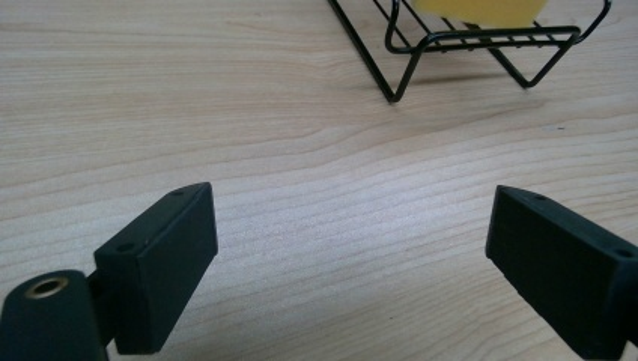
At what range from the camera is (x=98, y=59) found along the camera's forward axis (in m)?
0.17

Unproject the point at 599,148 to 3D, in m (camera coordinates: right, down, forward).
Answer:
(0.174, -0.020, 0.200)

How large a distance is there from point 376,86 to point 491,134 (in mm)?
72

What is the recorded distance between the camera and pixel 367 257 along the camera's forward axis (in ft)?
0.44

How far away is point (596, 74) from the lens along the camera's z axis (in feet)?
0.82

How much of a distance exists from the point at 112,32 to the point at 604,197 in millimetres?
287

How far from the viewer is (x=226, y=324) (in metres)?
0.11

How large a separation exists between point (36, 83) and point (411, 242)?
0.19m

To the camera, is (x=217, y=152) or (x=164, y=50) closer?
(x=217, y=152)

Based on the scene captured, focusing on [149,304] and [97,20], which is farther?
[97,20]

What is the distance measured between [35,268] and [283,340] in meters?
0.09

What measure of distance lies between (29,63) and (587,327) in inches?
9.12

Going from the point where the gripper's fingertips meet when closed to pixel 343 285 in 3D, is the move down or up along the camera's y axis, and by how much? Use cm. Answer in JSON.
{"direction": "down", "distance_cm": 3.3}

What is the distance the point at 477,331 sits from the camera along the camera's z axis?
0.13m

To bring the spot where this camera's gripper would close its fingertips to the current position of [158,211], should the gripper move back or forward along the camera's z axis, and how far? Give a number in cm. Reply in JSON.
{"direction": "back", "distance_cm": 3.8}

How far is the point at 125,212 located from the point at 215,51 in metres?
0.11

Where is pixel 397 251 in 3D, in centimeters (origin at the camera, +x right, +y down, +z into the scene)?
(3.3, 3.0, 13.9)

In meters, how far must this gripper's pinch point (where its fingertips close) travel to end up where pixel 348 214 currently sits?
0.03

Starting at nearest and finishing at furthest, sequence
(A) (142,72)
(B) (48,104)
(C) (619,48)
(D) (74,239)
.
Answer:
1. (D) (74,239)
2. (B) (48,104)
3. (A) (142,72)
4. (C) (619,48)

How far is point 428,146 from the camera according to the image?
17.5 centimetres

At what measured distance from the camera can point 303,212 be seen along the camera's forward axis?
14.1cm

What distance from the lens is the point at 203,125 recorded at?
0.16 m

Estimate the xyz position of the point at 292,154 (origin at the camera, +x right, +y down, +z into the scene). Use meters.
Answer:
(-0.013, -0.013, 0.157)

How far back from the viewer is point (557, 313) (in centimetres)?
7.0

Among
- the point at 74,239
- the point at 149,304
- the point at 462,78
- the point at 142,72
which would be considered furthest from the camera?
the point at 462,78

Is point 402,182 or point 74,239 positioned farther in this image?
point 402,182

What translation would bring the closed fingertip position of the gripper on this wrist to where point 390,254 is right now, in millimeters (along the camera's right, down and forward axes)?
(20, 24, 24)
